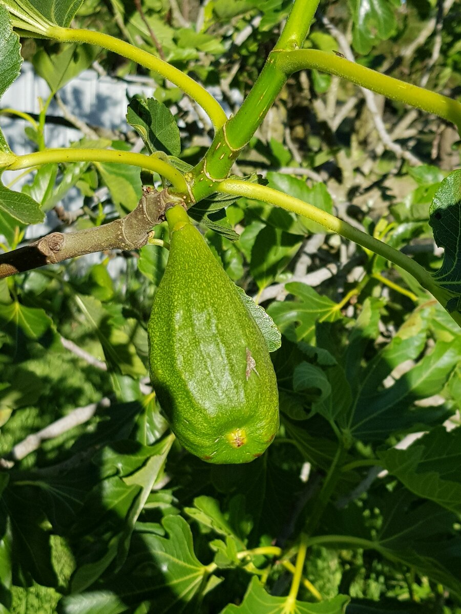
(1) what depth is the bare gray twig at column 371, row 99 at
Roughly is fine.
Solution: 0.66 m.
(2) what depth is the unripe green fig at
Roughly is fine.
Solution: 0.28 m.
(3) what depth is the shaded leaf at column 63, row 64 at
Roughly is fine.
Solution: 0.50 m.
(4) what depth is the sunlit leaf at column 154, row 125 at
Roughly is fine.
Solution: 0.32 m.
(5) what depth is the spot at column 113, row 420 at
Roughly is fine.
Solution: 0.48 m.
(6) what depth is the spot at column 167, row 298 at
Roughly is fine.
Solution: 0.28 m.
(7) Distance from camera to the spot at column 61, row 21: does it exceed 0.22 m? Answer yes or no.
Solution: Yes.
(8) I'd like the distance from the camera to the spot at column 103, row 327. Roughly is fine.
Solution: 0.50 m.
